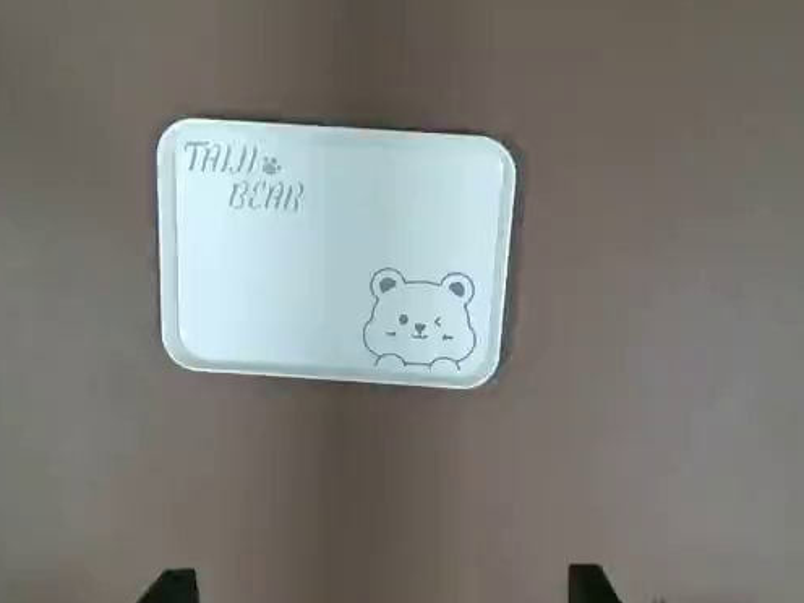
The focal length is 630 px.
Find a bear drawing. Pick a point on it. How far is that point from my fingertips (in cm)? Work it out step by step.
Where the fingertips would meet: pixel (389, 569), depth ~ 15.6 cm
Bear drawing: pixel (419, 326), depth ~ 57.3 cm
Forward = object depth - fingertip depth = 57.3 - 15.6 = 41.7 cm
Right of the fingertips ~ 0.4 cm
Down from the fingertips ~ -7.6 cm
Straight-line distance = sqrt(forward**2 + right**2 + down**2) = sqrt(41.7**2 + 0.4**2 + (-7.6)**2) = 42.4 cm
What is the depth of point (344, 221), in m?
0.56
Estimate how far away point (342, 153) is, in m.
0.54
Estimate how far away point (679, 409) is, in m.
0.58
